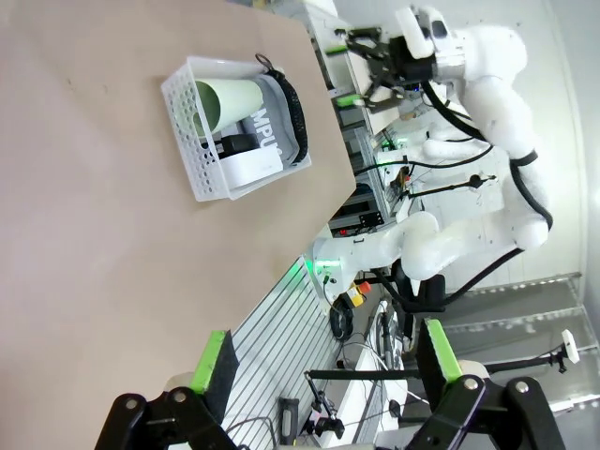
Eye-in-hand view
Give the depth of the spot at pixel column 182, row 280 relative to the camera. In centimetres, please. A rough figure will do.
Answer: 46cm
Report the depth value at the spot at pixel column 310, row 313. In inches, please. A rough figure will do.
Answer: 40in
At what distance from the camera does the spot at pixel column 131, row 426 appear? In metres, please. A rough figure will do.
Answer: 0.08m
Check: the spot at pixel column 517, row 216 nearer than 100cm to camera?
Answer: yes
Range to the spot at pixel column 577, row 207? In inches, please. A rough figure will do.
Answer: 101in
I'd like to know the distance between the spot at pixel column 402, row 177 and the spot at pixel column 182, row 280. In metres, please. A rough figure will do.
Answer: 2.05m
